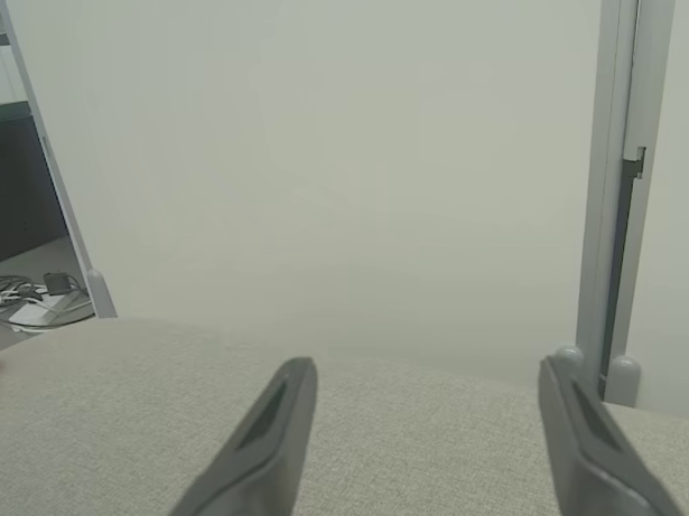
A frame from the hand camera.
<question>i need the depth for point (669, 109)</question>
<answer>That's 54.6 cm.</answer>
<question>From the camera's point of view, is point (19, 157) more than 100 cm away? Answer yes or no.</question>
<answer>yes</answer>
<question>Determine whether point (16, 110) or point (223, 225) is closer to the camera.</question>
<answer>Point (223, 225), I think.</answer>
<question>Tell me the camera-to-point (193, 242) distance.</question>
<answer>101.5 cm.</answer>
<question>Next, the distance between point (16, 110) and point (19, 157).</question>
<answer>approx 17.4 cm</answer>
